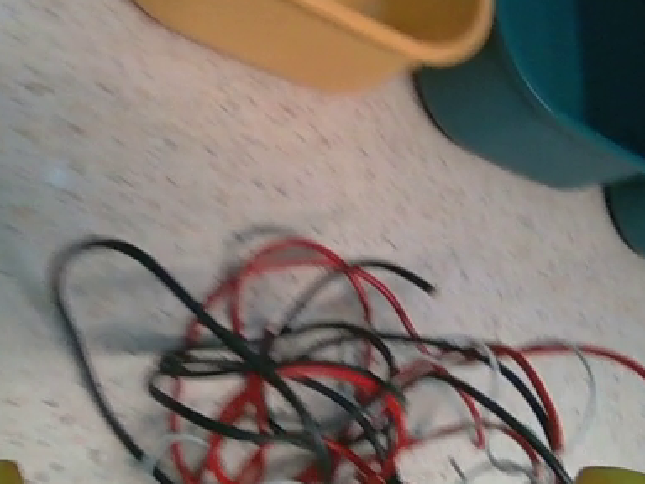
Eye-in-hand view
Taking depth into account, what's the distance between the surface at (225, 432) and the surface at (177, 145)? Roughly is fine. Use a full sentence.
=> A straight line from the surface at (225, 432) to the surface at (177, 145) would be 4 inches long.
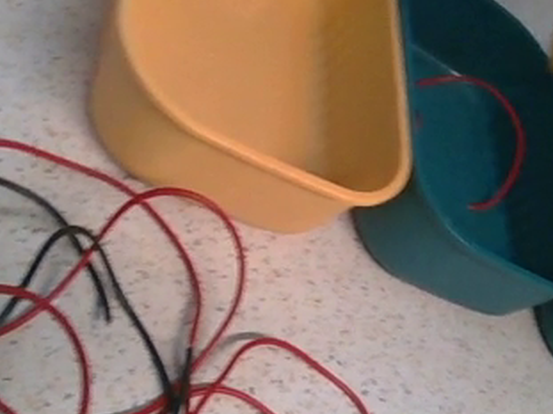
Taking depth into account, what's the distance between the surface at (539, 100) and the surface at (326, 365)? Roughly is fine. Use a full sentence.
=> A straight line from the surface at (539, 100) to the surface at (326, 365) would be 12 inches long.
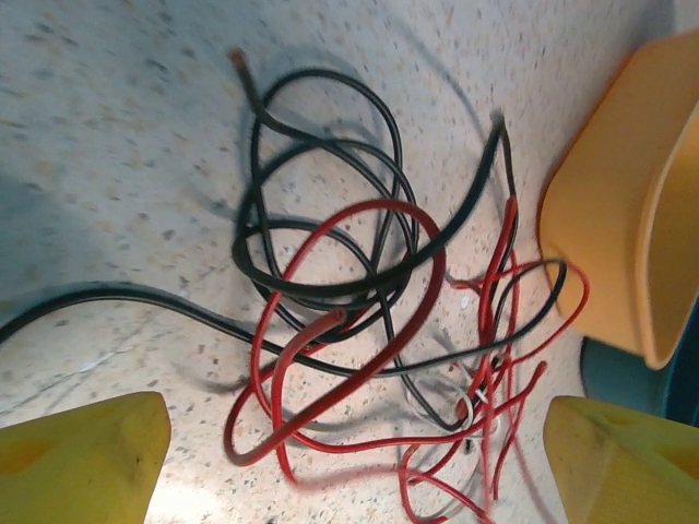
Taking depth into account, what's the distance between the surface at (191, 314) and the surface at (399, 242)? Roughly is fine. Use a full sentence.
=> A straight line from the surface at (191, 314) to the surface at (399, 242) would be 4 inches long.
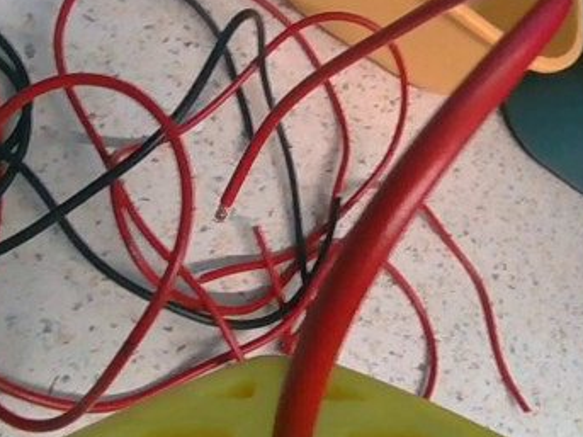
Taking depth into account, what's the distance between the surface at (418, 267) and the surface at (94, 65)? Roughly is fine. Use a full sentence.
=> A straight line from the surface at (418, 267) to the surface at (94, 65) would be 6 inches long.
